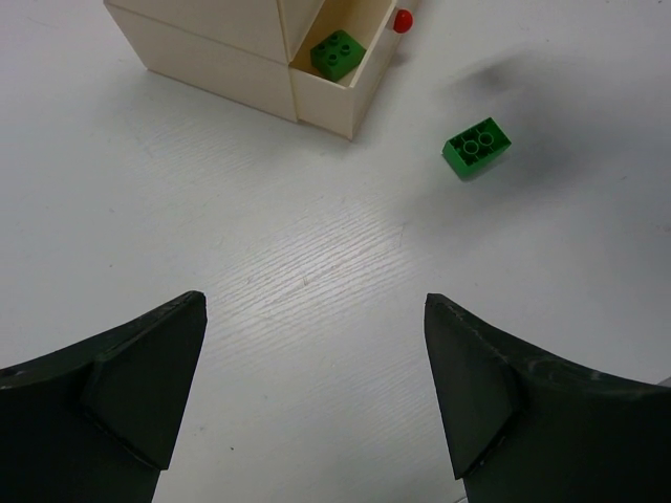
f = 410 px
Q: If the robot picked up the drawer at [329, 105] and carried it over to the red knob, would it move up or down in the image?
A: up
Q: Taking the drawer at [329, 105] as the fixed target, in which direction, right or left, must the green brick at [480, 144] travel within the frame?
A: left
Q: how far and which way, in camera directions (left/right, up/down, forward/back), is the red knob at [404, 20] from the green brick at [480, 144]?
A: left by 6.6 cm / up by 11.2 cm / forward by 0.5 cm
